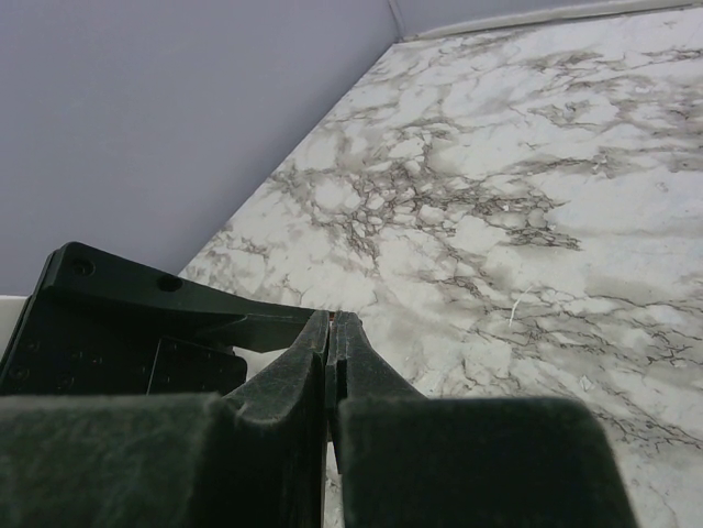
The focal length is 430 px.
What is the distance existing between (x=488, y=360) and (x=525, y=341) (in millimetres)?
32

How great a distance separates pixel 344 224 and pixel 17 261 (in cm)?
48.1

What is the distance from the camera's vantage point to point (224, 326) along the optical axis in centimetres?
18.6

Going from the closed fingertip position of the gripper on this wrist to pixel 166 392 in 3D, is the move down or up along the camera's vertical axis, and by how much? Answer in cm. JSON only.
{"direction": "down", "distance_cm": 3.7}

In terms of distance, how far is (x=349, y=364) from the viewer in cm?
9.5

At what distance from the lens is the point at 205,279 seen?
0.662 meters

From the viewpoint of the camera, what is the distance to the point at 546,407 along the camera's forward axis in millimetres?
34

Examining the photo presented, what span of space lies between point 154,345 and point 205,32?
63.2 centimetres

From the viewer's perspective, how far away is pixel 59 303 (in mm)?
167

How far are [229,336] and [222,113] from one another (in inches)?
24.20

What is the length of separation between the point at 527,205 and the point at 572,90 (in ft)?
0.559

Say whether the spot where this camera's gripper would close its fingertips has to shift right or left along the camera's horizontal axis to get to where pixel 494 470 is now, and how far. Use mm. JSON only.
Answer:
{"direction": "right", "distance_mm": 17}

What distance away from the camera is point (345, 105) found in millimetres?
778

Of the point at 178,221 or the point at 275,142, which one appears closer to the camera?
the point at 178,221

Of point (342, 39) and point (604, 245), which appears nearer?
point (604, 245)

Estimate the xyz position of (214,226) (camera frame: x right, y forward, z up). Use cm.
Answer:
(-24.6, 76.5, 7.1)

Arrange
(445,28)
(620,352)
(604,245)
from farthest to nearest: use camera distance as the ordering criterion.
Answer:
1. (445,28)
2. (604,245)
3. (620,352)

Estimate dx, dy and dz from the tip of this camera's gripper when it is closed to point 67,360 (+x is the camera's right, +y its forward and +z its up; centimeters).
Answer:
(-10.3, 1.6, -1.8)

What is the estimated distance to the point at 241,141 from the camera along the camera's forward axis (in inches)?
29.53

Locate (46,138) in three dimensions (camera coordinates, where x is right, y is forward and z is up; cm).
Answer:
(-42.5, 59.1, 17.7)

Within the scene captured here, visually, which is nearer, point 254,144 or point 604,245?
point 604,245

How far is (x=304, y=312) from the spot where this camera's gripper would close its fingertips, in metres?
0.033

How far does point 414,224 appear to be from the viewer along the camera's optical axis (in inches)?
19.09

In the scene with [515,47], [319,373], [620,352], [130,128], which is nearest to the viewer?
[319,373]

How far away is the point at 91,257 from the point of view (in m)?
0.171

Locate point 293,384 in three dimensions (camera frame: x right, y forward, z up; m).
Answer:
(-0.012, 0.085, -0.023)

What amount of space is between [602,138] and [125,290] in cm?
43.5
